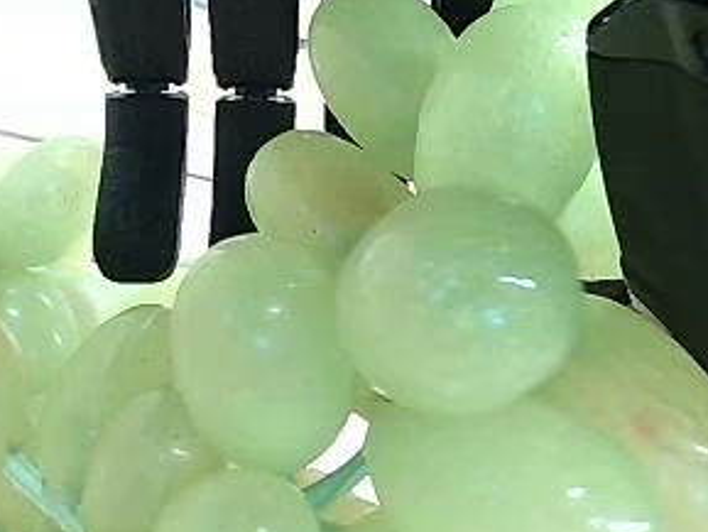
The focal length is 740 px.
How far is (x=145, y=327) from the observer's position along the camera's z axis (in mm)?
106

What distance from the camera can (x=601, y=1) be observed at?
87mm

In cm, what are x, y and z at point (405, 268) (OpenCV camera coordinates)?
(0.5, 0.0, 7.6)

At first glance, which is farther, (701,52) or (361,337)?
(361,337)

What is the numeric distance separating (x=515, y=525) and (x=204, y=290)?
0.040 m

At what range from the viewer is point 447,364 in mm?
76

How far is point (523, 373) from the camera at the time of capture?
3.01 inches

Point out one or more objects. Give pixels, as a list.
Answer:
- green grapes [307,422]

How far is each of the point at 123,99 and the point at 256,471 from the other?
0.242 ft

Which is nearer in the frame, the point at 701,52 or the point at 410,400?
the point at 701,52

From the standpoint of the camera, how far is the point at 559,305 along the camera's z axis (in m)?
0.076

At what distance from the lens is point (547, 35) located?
81mm

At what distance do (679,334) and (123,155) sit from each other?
0.093 metres

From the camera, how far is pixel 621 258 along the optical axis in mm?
80

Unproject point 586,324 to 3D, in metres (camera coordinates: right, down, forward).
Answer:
(0.025, 0.006, 0.082)

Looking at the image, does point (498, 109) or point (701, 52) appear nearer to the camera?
point (701, 52)

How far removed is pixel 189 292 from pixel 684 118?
0.053 meters

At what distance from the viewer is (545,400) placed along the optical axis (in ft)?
0.263
